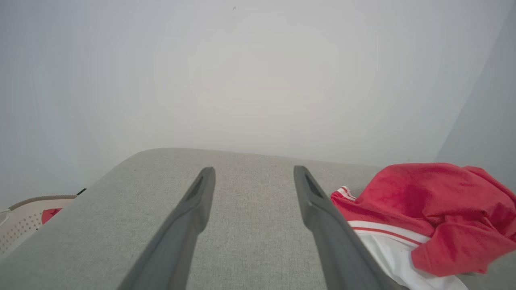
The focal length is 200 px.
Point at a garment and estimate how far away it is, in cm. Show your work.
Location: (437, 206)
Edges: (423, 164), (423, 270)
Apparent size = 270 - 164 = 106 px
Real size: about 13.2 cm
Distance from the camera = focal length * real size / apparent size = 200 * 13.2 / 106 = 24.9 cm
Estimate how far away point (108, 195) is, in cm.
33.9
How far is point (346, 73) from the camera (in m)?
0.577
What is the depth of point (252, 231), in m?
0.268
